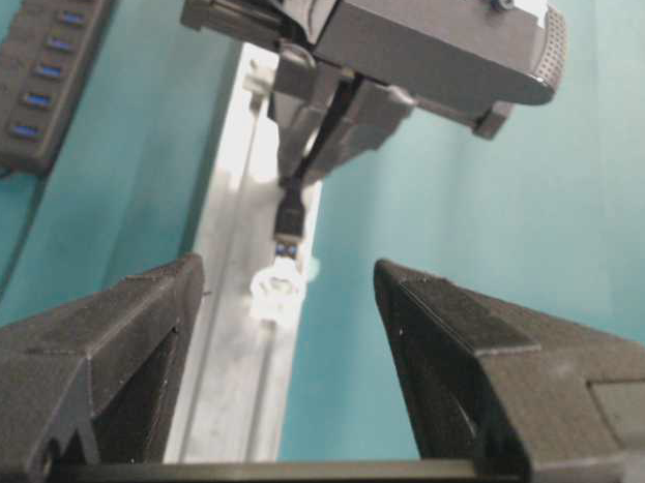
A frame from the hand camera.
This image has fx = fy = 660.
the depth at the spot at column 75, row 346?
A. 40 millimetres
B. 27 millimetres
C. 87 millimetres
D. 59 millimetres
C
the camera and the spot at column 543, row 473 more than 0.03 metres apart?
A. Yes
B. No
A
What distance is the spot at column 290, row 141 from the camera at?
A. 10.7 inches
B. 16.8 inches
A
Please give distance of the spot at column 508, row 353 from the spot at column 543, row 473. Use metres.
0.020 metres
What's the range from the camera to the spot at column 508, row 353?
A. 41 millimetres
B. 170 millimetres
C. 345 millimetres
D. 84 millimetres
D
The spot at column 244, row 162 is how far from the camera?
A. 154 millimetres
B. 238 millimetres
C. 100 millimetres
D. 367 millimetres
D
